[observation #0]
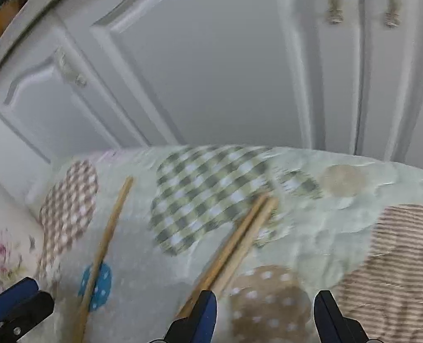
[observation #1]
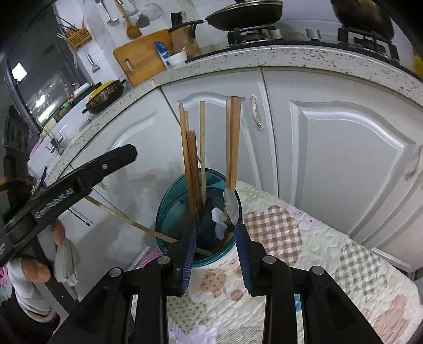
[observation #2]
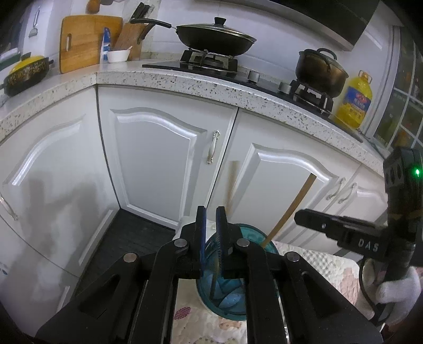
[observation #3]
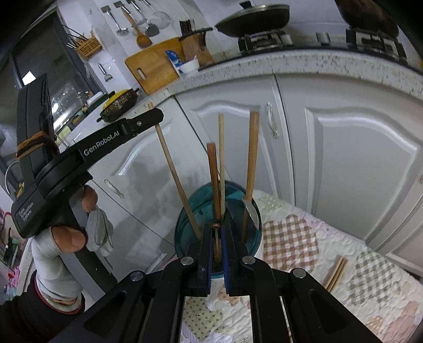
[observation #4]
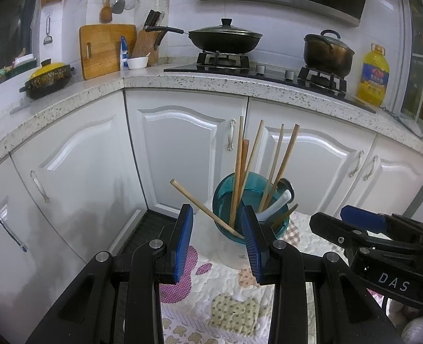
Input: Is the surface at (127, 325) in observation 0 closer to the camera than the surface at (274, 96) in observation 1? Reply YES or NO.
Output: YES
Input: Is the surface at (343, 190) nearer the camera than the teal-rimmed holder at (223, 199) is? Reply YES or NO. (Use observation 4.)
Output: NO
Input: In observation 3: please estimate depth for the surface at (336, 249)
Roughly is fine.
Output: 8 inches
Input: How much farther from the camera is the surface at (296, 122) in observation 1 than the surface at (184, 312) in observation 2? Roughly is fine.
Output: 5 inches
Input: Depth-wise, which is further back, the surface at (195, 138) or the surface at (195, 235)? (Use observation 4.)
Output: the surface at (195, 138)
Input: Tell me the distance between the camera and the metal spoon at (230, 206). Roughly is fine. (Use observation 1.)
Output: 6 inches
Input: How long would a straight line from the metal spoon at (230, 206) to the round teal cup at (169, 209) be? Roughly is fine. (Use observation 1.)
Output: 4 inches
